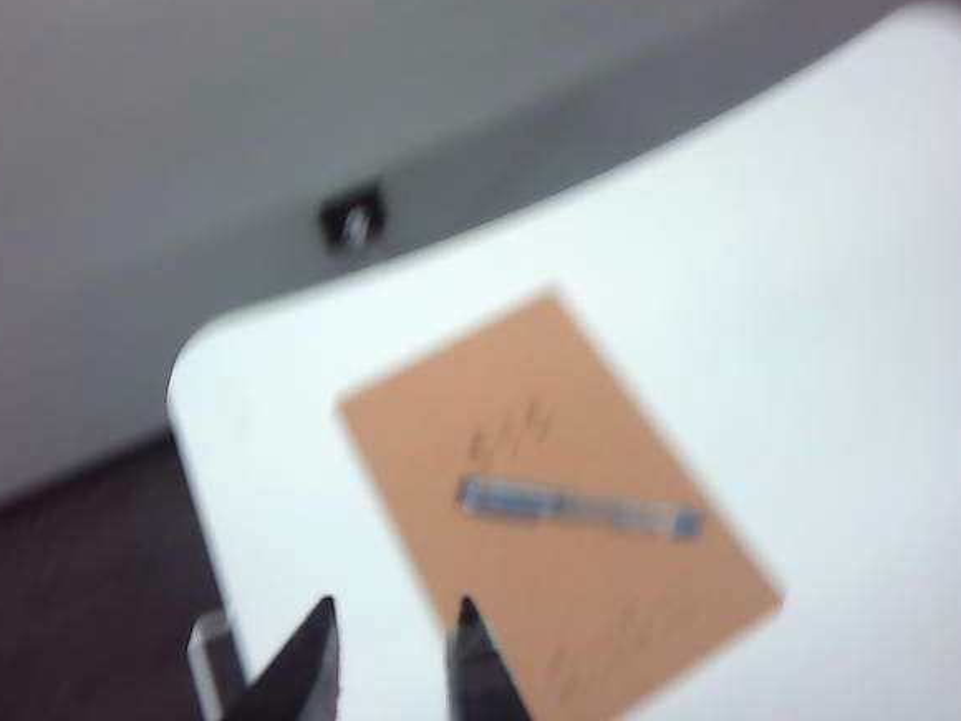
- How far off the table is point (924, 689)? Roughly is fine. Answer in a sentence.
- It's 0 cm up.
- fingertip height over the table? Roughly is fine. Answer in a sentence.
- The drop is 37 cm.
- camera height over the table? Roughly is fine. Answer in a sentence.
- The camera is at 47 cm.
